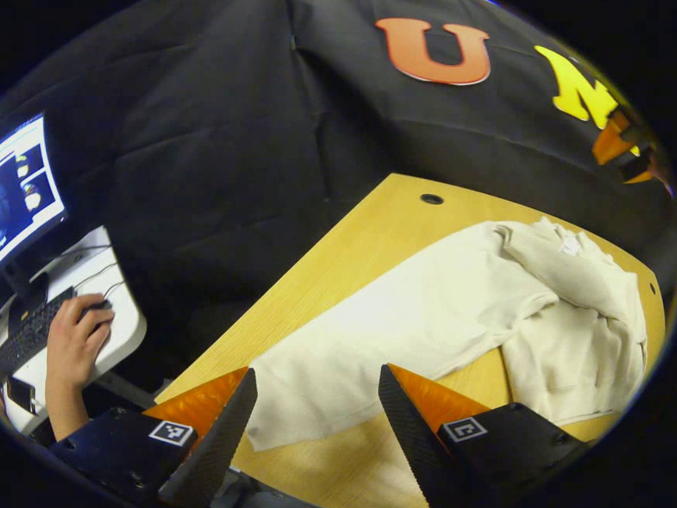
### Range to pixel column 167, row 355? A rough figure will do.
77 cm.

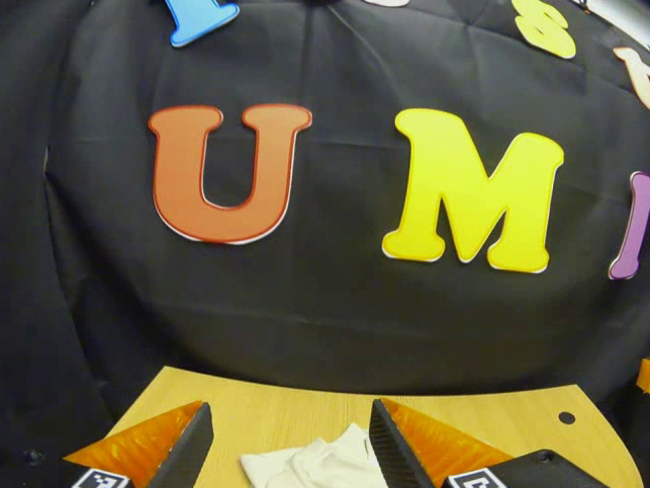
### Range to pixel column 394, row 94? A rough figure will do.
32 cm.

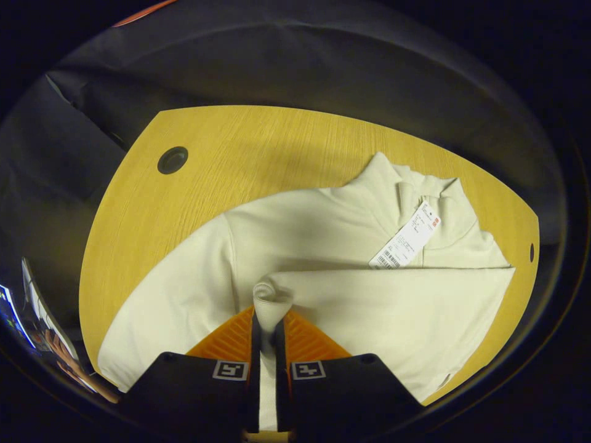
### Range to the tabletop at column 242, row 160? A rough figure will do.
27 cm.

